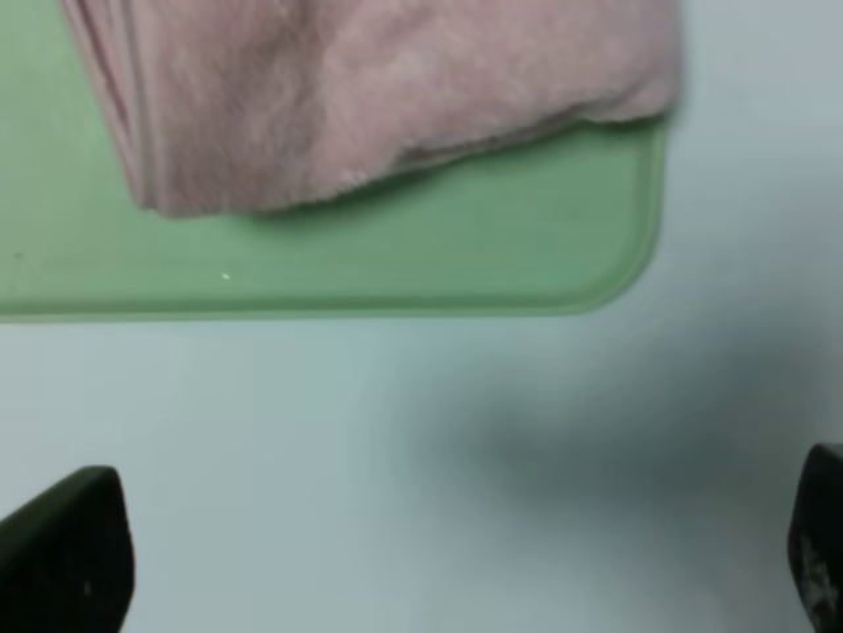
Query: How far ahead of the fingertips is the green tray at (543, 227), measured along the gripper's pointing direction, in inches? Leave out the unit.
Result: 6.3
